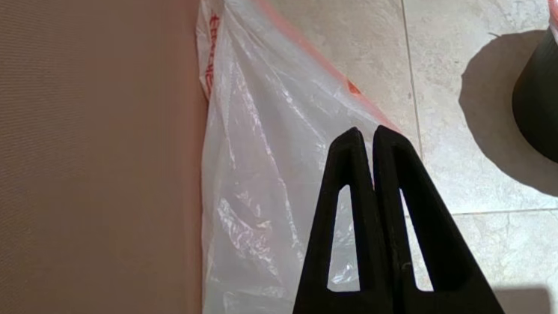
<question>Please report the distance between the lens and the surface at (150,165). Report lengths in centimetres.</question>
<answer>39.6</answer>
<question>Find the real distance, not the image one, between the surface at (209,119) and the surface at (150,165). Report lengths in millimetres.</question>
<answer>138</answer>
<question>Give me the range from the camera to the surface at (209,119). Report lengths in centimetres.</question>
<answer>52.4</answer>
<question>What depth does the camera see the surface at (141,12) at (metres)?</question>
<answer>0.401</answer>
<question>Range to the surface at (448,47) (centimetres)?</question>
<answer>78.5</answer>
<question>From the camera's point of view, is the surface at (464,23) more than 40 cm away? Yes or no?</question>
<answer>Yes.</answer>
